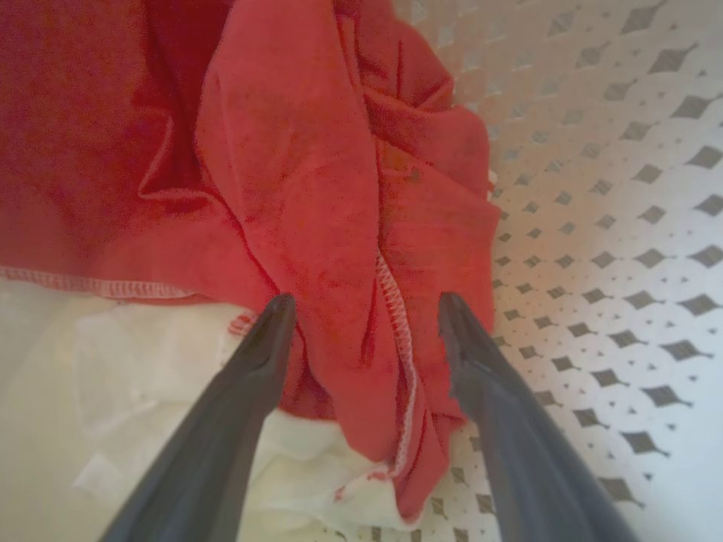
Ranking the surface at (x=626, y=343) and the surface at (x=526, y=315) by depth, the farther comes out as the surface at (x=526, y=315).
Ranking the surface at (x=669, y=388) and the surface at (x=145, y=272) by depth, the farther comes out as the surface at (x=145, y=272).
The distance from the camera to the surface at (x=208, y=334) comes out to 133 millimeters.
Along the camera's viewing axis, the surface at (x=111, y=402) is 142 millimeters out.
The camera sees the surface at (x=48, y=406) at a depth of 141 millimeters.
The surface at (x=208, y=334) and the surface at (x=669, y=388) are 139 millimeters apart.
